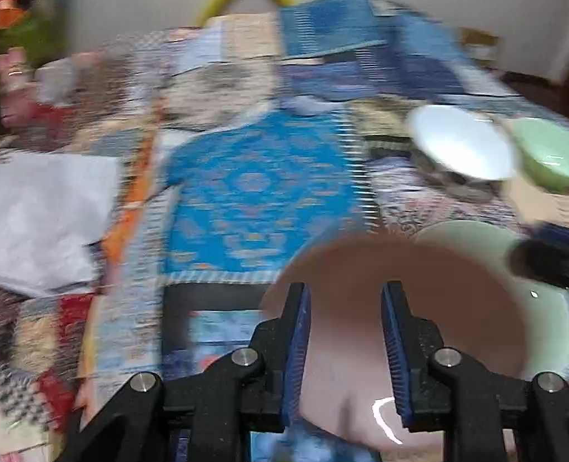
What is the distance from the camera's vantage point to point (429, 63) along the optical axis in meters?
0.619

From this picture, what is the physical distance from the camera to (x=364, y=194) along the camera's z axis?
36.3 cm

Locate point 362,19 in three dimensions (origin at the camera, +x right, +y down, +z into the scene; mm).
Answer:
(171, -517, 705)

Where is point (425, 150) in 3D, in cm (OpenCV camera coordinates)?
(15.1, -8.7, 33.9)

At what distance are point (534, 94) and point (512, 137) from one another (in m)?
1.986

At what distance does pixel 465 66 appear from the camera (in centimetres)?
66.6

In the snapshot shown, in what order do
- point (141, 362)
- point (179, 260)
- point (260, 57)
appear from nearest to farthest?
point (141, 362) → point (179, 260) → point (260, 57)

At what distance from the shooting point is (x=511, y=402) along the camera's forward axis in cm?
5.8

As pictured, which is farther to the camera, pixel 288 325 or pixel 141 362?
pixel 141 362

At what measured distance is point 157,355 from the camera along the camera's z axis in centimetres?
26.5

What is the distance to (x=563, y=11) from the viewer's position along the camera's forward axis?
1.279 meters

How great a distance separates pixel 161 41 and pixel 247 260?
81.5cm

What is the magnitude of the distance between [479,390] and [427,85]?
0.639 m

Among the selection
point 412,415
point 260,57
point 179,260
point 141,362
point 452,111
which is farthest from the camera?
point 260,57

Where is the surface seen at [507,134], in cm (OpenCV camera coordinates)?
(33.7, -14.8, 42.7)

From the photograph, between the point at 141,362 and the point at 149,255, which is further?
the point at 149,255

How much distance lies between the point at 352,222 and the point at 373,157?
3.97 inches

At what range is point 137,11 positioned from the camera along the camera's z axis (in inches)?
49.39

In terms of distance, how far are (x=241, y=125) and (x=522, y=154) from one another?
389mm

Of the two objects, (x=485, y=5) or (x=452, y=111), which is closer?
(x=452, y=111)

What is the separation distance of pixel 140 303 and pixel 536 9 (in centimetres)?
235.1

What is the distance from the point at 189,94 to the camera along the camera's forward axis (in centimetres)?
58.6

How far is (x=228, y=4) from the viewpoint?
1.311 metres
